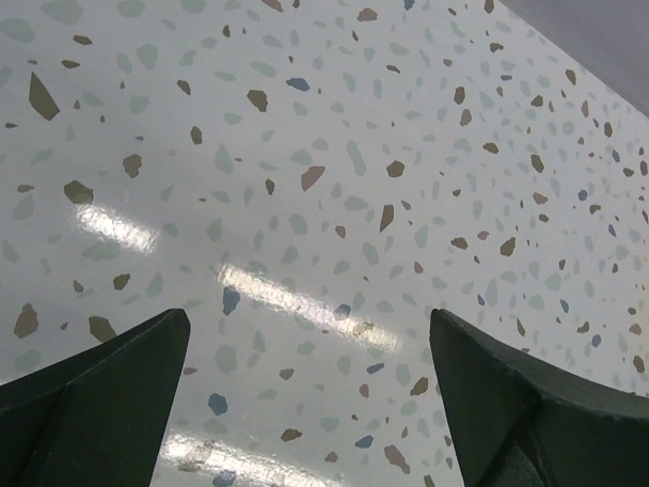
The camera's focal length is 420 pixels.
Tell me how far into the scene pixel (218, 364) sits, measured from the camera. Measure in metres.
0.294
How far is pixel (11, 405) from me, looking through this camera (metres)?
0.069
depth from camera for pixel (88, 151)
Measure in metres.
0.284
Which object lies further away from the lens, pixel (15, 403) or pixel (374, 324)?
pixel (374, 324)
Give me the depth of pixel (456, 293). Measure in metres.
0.374
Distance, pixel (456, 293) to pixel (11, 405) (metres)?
0.351
